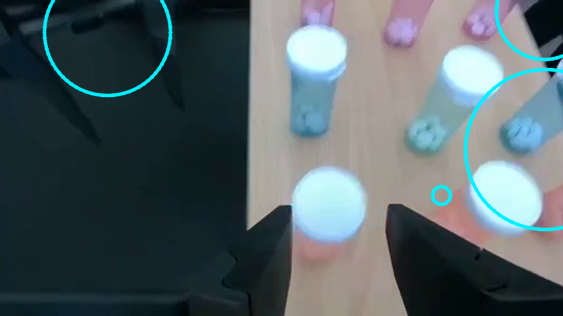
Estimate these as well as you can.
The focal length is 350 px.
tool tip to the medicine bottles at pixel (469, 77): 9.5 cm
